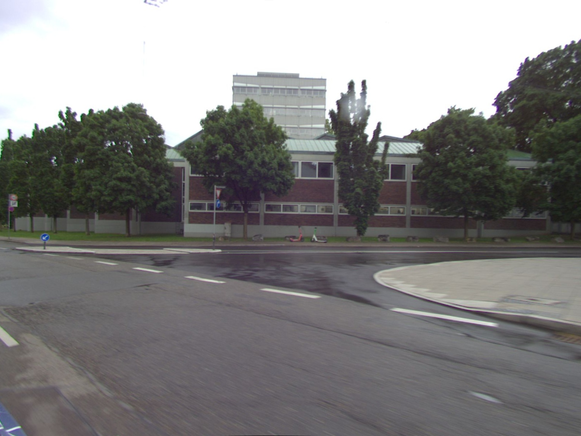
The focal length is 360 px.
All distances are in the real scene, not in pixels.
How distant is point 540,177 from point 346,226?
1650 centimetres

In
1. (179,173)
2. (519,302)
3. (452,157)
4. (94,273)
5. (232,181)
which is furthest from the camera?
(179,173)

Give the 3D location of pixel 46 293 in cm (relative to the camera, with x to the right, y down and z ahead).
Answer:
(-636, 191, 913)

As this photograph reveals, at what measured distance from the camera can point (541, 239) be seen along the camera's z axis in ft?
101

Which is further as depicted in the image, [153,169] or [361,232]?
[153,169]

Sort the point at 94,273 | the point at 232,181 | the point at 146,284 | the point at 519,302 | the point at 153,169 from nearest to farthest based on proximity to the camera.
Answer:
the point at 519,302 → the point at 146,284 → the point at 94,273 → the point at 232,181 → the point at 153,169

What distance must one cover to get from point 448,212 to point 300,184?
13.0 meters

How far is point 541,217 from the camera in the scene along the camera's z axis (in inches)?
1466

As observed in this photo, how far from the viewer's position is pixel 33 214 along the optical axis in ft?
173

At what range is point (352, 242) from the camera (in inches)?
1151

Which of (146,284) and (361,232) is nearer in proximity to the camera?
(146,284)

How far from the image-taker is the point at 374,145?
96.8 ft

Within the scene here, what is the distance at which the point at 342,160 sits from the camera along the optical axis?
29983 mm

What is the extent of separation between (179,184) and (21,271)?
2760 centimetres

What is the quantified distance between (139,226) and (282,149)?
19.5m

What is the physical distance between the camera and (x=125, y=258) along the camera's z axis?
19638mm

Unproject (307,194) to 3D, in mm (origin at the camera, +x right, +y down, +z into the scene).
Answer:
(1578, -2189, 34741)

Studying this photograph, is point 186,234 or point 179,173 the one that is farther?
point 179,173

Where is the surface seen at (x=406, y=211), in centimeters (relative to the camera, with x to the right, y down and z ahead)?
(1121, -65, 3574)

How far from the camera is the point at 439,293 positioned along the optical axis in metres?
9.20

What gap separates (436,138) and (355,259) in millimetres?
16551

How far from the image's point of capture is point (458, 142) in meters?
29.2

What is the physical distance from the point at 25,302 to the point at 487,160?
96.7 ft
